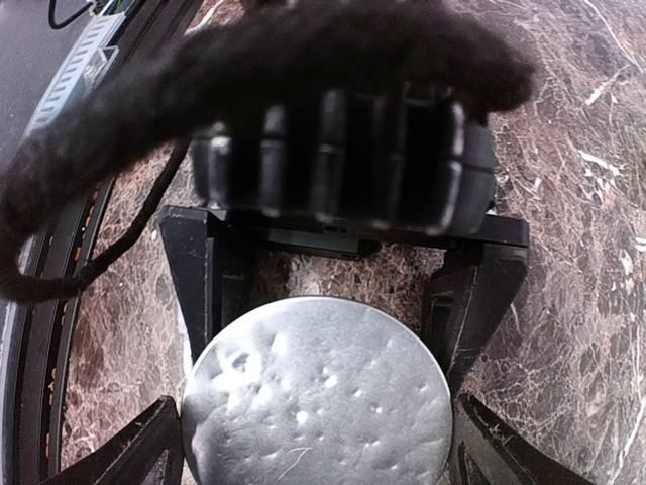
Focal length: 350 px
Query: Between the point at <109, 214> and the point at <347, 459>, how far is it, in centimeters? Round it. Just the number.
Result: 19
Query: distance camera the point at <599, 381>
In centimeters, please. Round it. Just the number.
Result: 14
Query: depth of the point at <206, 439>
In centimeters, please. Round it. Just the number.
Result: 9
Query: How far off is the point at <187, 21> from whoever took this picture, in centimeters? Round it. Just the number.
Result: 23
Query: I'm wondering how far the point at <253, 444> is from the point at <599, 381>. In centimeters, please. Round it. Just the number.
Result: 19
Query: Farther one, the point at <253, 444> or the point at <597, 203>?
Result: point at <597, 203>
